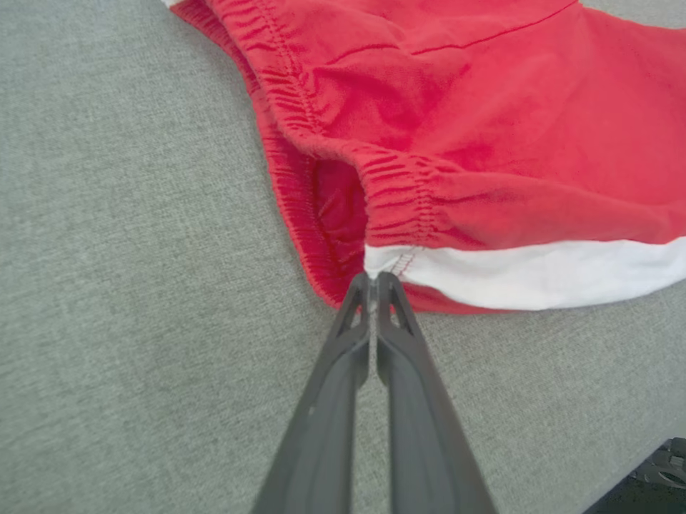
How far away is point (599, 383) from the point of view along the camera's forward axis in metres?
0.147

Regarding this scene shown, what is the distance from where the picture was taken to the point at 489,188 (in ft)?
0.352

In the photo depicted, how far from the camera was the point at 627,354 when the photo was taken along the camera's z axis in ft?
0.502

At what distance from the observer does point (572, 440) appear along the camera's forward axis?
5.47 inches

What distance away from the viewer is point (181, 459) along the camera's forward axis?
0.365 feet

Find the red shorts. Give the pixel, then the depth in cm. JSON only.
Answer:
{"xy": [485, 142], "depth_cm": 14.7}

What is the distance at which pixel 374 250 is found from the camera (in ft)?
0.337

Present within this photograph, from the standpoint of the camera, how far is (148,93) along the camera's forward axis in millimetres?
143

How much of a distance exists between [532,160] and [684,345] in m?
0.127

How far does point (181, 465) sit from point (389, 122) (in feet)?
0.461

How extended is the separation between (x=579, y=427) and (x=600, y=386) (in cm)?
2.2

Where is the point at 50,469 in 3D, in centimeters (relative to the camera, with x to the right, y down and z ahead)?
(-8.6, 6.3, 10.5)

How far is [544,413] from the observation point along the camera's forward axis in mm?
138

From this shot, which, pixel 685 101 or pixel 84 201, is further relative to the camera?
pixel 685 101

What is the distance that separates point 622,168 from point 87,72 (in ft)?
0.841

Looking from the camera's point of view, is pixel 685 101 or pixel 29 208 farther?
pixel 685 101

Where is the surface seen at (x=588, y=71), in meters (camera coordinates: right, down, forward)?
(0.136, -0.104, 0.178)

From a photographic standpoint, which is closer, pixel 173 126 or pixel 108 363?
pixel 108 363
